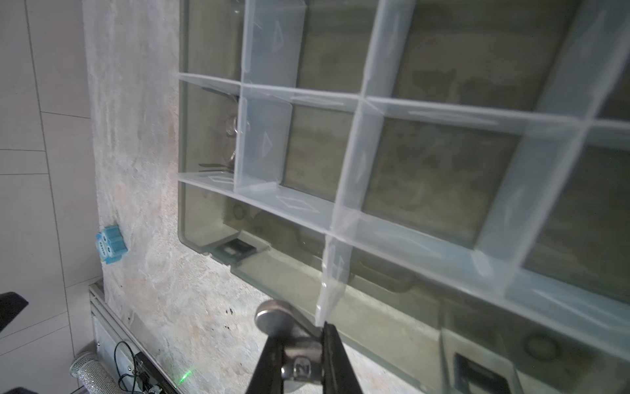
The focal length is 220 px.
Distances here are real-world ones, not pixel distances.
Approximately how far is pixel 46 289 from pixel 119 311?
15.6cm

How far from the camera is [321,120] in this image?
0.170 metres

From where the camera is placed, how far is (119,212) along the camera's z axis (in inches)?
14.87

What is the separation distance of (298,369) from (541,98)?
6.44 inches

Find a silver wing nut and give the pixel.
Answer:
(272, 320)

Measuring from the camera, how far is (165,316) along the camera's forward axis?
0.359 m

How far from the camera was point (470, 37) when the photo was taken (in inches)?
4.67

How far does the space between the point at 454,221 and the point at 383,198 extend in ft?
0.146

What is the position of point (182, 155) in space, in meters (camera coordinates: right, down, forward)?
(-0.103, -0.045, 0.189)

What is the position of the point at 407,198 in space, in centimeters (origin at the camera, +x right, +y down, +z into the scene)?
(6.9, -0.9, 14.8)

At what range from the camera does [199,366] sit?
332 mm

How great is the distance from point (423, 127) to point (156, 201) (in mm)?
335

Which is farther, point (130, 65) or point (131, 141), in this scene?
point (131, 141)

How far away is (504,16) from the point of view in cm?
11.1

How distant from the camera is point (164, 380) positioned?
0.395 metres

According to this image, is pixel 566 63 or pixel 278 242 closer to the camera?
pixel 566 63

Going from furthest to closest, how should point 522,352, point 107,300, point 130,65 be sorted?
point 107,300 > point 130,65 > point 522,352

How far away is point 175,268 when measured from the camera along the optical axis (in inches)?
12.57
